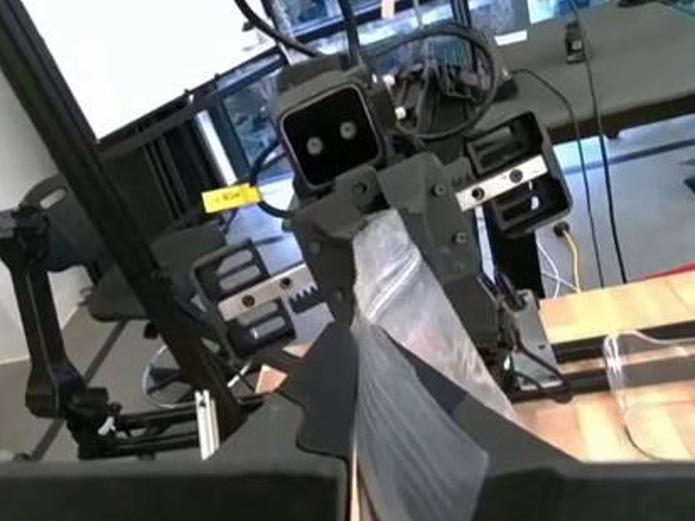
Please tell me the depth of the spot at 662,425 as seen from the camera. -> 0.62 m.
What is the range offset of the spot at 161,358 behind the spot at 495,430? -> 2.10 m.
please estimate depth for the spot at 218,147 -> 3.23 m.
